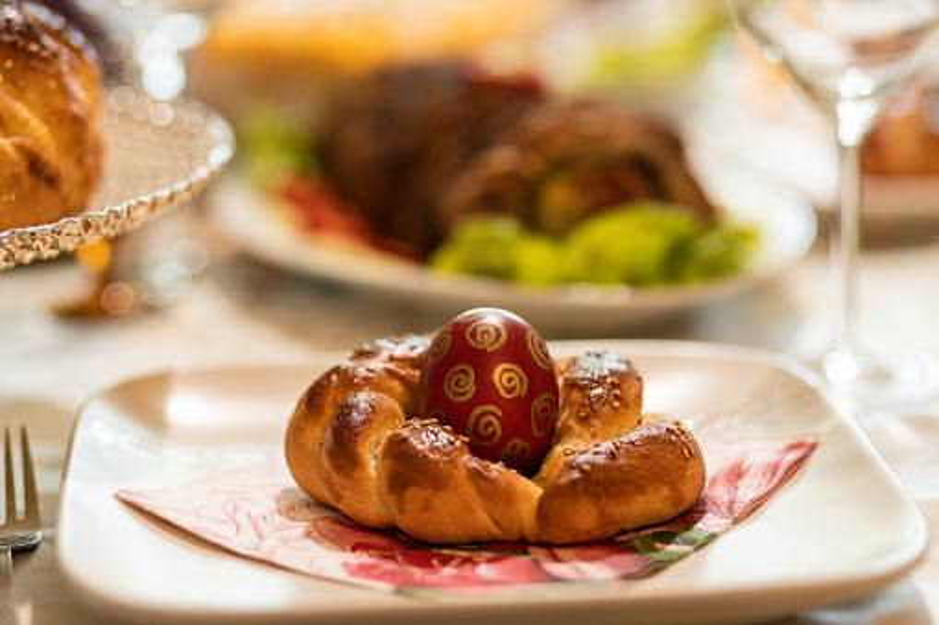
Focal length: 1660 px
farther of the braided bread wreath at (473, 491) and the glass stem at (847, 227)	the glass stem
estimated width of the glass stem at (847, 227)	10 millimeters
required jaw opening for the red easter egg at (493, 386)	45 millimeters
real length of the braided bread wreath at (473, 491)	128 millimeters
